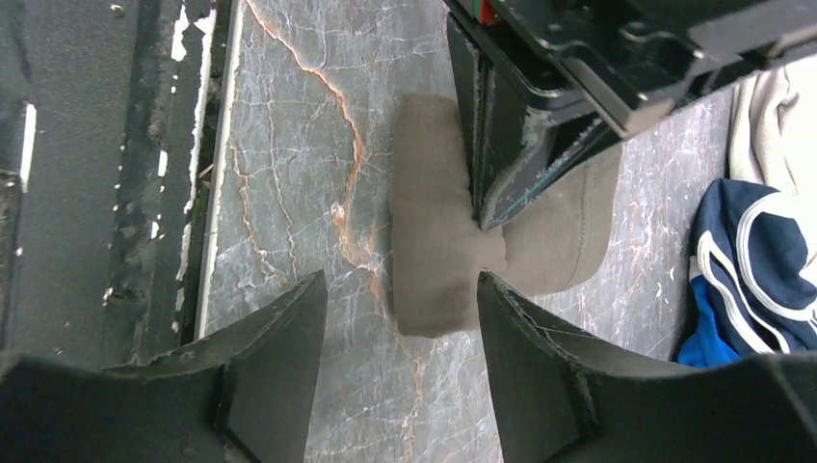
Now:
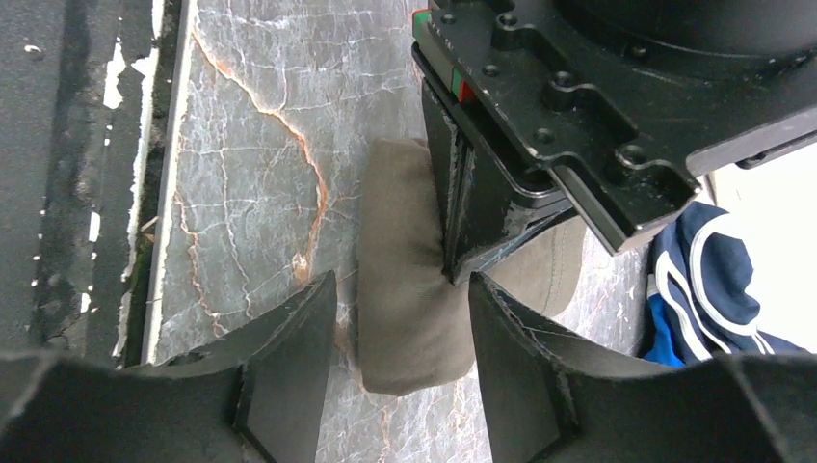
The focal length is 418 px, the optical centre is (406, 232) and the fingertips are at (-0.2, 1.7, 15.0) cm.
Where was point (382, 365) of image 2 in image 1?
[414, 313]
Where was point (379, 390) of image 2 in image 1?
[413, 332]
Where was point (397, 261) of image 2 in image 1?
[428, 213]
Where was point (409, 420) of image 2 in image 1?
[442, 374]
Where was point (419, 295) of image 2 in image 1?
[450, 246]
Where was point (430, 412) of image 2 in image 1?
[461, 369]
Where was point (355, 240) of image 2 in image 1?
[388, 194]
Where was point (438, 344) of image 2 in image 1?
[468, 289]
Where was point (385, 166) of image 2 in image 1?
[414, 116]
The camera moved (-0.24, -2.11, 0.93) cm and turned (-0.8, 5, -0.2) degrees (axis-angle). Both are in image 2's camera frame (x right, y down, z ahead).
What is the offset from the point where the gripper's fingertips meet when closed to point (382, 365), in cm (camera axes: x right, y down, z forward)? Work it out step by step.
Match in image 1: (414, 313)
Lens distortion: small
Corrected for the turn = (414, 313) rotated by (0.8, -5, 0.2) degrees = (377, 307)
Shift in y = 307 - 365 = -58 px
Pixels from centre = 307 - 232 = 75 px
Depth = (focal length * move down - pixels from centre * move ahead) / shift = (418 * (-2.11) - 75 * 0.93) / (-58) = (-881.98 - 69.75) / (-58) = -951.73 / (-58) = 16.4 cm
Right of the camera = (x - centre x) * depth / focal length = (382 - 406) * 16.4 / 418 = -0.9 cm
Down from the camera = (y - centre y) * depth / focal length = (365 - 232) * 16.4 / 418 = 5.2 cm
Offset = (right, down, depth) - fingertips = (-0.9, 5.2, 16.4) - (-0.2, 1.7, 15.0) = (-0.7, 3.5, 1.4) cm
Between the fingers? no
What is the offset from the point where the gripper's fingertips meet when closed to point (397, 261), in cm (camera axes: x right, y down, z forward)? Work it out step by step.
Match in image 1: (428, 213)
Lens distortion: small
Corrected for the turn = (428, 213) rotated by (0.8, -5, 0.2) degrees = (392, 207)
Shift in y = 207 - 261 = -54 px
Pixels from centre = 207 - 232 = -25 px
Depth = (focal length * move down - pixels from centre * move ahead) / shift = (418 * (-2.11) - (-25) * 0.93) / (-54) = (-881.98 - (-23.25)) / (-54) = -858.73 / (-54) = 15.9 cm
Right of the camera = (x - centre x) * depth / focal length = (397 - 406) * 15.9 / 418 = -0.3 cm
Down from the camera = (y - centre y) * depth / focal length = (261 - 232) * 15.9 / 418 = 1.1 cm
Offset = (right, down, depth) - fingertips = (-0.3, 1.1, 15.9) - (-0.2, 1.7, 15.0) = (-0.1, -0.6, 0.9) cm
Between the fingers? maybe
